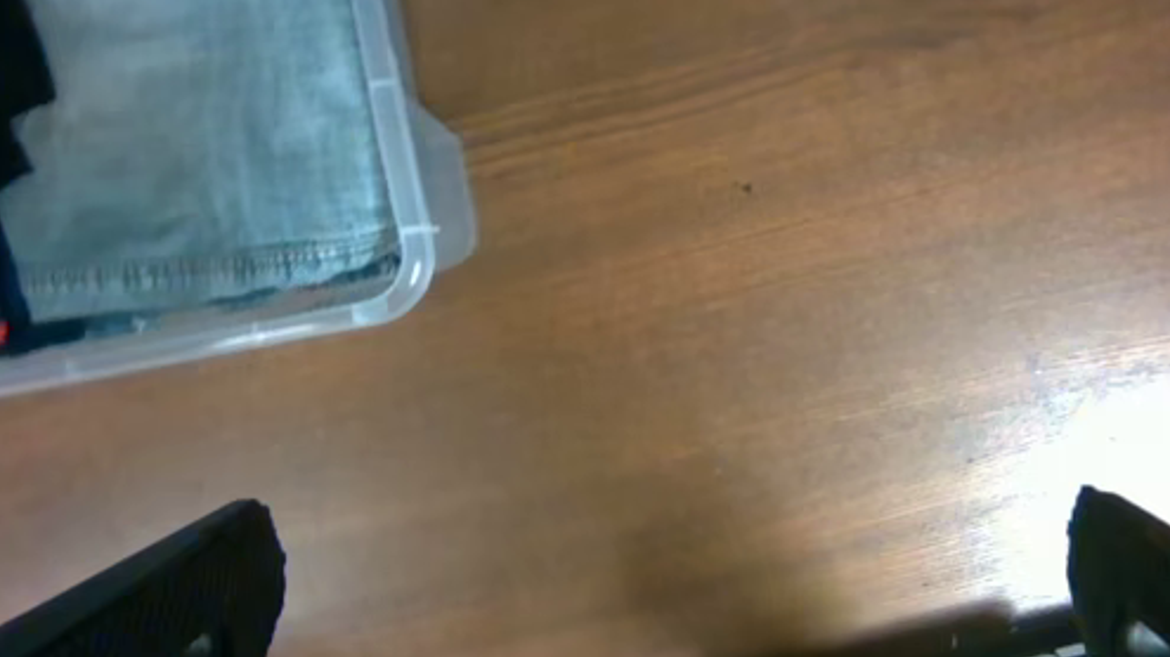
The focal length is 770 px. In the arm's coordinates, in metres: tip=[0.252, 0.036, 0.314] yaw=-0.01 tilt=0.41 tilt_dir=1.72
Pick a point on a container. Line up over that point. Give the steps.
Container: pixel (204, 334)
Where the gripper would land: (689, 309)
Gap right in the picture ≈ -0.196 m
Gap up in the picture ≈ -0.002 m
Picture right, in the arm's axes = (cos(yaw), sin(yaw)) = (cos(-0.01), sin(-0.01)) = (1.000, -0.010)
Picture up, in the arm's axes = (-sin(yaw), cos(yaw)) = (0.010, 1.000)
Move = gap right * picture right + gap up * picture up = -0.196 * (1.000, -0.010) + (-0.002) * (0.010, 1.000) = (-0.196, 0.000) m
New position = tip + move = (0.252, 0.036) + (-0.196, 0.000) = (0.056, 0.036) m
Distance to move = sqrt((-0.196)^2 + 0.000^2) = 0.196 m
Lined up already (within 0.02 m)? 0.196 >= 0.02, so no
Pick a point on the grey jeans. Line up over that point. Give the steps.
Grey jeans: pixel (197, 197)
Where the gripper would land: (689, 309)
Gap right in the picture ≈ -0.208 m
Gap up in the picture ≈ 0.054 m
Picture right, in the arm's axes = (cos(yaw), sin(yaw)) = (cos(-0.01), sin(-0.01)) = (1.000, -0.010)
Picture up, in the arm's axes = (-sin(yaw), cos(yaw)) = (0.010, 1.000)
Move = gap right * picture right + gap up * picture up = -0.208 * (1.000, -0.010) + 0.054 * (0.010, 1.000) = (-0.207, 0.056) m
New position = tip + move = (0.252, 0.036) + (-0.207, 0.056) = (0.045, 0.092) m
Distance to move = sqrt((-0.207)^2 + 0.056^2) = 0.214 m
Lined up already (within 0.02 m)? 0.214 >= 0.02, so no
